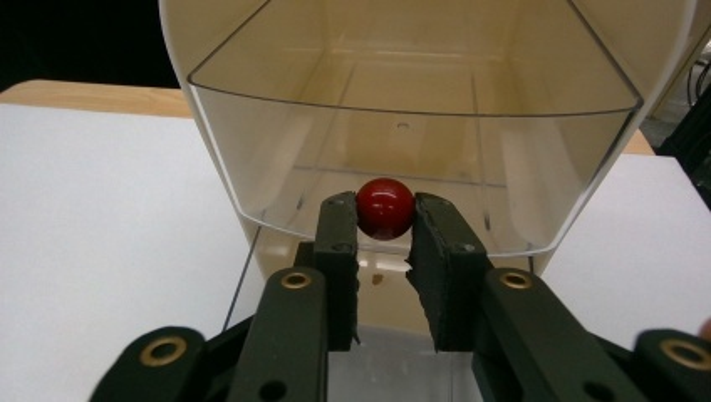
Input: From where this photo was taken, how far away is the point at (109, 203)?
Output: 311 mm.
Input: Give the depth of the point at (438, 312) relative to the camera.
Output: 80 mm.
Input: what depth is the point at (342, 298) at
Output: 77 mm.
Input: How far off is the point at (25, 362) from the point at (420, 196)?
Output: 262 mm.
